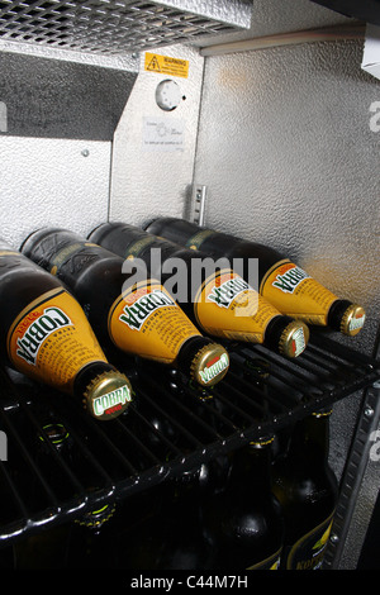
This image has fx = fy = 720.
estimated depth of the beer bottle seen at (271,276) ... 614 millimeters
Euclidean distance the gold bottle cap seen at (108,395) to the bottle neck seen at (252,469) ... 172 millimeters
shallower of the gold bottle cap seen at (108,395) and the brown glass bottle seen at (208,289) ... The gold bottle cap
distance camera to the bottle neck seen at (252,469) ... 561 millimeters
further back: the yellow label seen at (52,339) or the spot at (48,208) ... The spot at (48,208)
